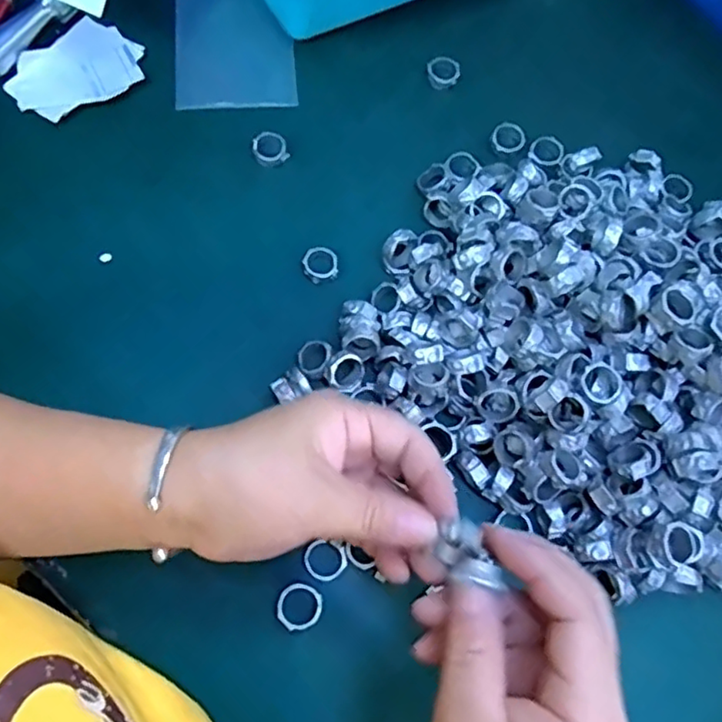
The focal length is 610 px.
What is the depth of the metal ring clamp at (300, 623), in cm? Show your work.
Edges: (298, 581), (298, 631)
Actual size: about 2.5 cm
Size in pixels = 631 - 581 = 50 px
Depth = focal length * actual size / size in pixels = 610 * 2.5 / 50 = 30.5 cm
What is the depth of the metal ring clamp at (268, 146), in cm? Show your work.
Edges: (252, 153), (289, 153)
Actual size: about 2.3 cm
Size in pixels = 289 - 252 = 37 px
Depth = focal length * actual size / size in pixels = 610 * 2.3 / 37 = 37.9 cm
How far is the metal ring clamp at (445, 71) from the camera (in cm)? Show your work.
Edges: (426, 73), (460, 73)
Actual size: about 2.3 cm
Size in pixels = 460 - 426 = 34 px
Depth = focal length * actual size / size in pixels = 610 * 2.3 / 34 = 41.3 cm
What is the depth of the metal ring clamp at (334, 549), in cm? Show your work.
Edges: (302, 561), (347, 561)
Actual size: about 2.3 cm
Size in pixels = 347 - 302 = 45 px
Depth = focal length * actual size / size in pixels = 610 * 2.3 / 45 = 31.2 cm
